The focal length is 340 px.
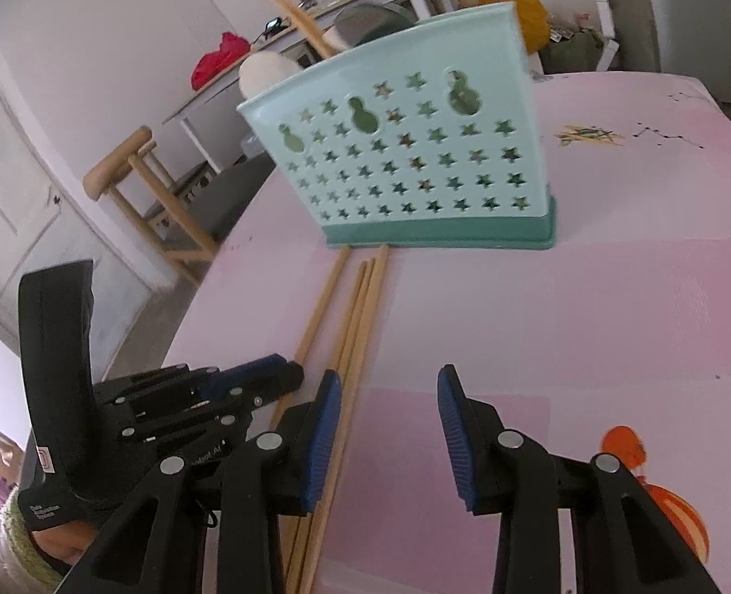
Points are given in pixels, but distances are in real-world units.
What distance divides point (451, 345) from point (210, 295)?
0.892 feet

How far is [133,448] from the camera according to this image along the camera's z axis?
0.102 m

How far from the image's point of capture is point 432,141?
0.167 meters

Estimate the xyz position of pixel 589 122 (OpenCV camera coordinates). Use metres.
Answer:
(0.225, -0.180, 0.249)

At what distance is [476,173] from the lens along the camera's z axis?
17.2cm

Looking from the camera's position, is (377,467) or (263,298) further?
(263,298)

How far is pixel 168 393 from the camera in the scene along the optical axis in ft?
0.541

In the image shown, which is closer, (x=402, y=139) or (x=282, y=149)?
(x=402, y=139)

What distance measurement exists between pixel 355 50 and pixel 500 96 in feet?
0.246

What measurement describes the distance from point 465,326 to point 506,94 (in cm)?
12.5

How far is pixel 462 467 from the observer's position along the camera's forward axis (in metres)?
0.078

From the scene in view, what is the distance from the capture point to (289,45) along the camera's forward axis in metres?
0.814

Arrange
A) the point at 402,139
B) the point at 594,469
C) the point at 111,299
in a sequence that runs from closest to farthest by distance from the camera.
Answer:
the point at 594,469 → the point at 402,139 → the point at 111,299

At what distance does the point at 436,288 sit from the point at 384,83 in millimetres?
127

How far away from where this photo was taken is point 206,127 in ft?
5.757

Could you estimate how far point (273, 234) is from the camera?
1.175ft

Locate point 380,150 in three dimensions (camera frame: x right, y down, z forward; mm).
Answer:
(8, -88, 187)

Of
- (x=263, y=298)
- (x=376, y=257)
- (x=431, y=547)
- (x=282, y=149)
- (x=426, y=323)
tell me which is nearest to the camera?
(x=431, y=547)

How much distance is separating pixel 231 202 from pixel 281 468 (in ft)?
2.483

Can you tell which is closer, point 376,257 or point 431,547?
point 431,547

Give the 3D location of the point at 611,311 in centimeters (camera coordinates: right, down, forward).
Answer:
(12.9, 0.8, 14.1)

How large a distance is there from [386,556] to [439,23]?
240 millimetres

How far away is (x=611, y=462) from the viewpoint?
0.059m
